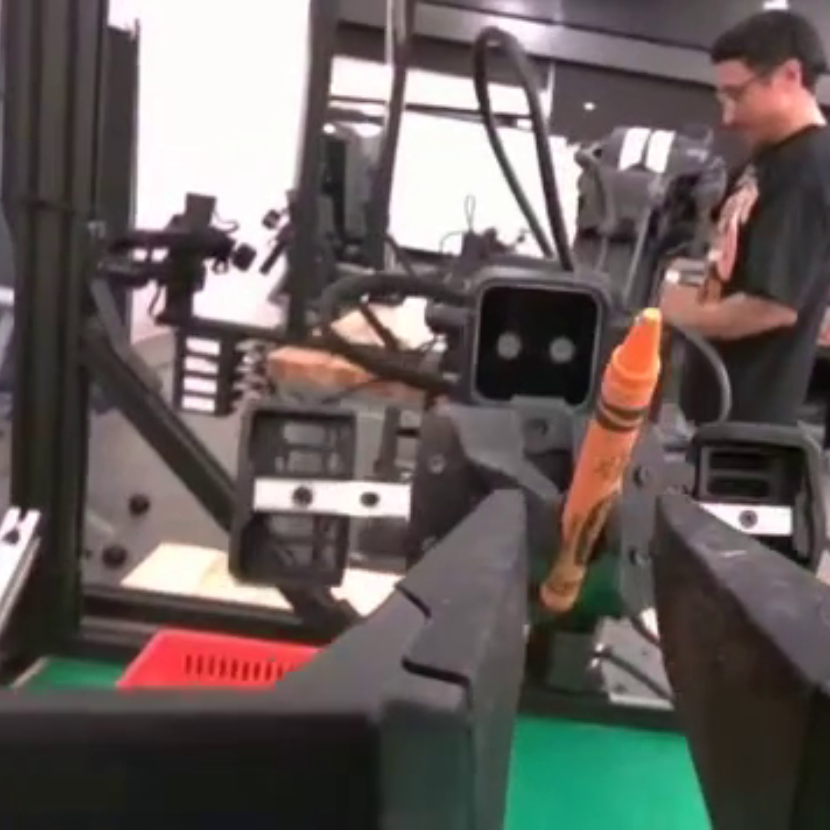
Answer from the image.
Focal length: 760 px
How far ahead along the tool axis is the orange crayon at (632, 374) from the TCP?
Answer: 3.0 cm
